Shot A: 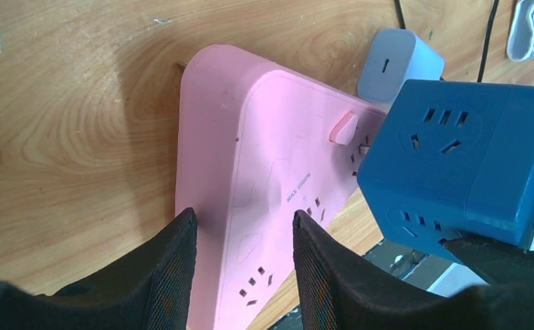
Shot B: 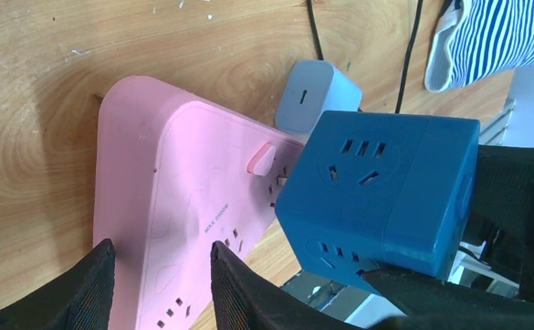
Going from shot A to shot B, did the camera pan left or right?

right

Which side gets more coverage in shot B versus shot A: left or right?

right

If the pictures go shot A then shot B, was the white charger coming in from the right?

yes

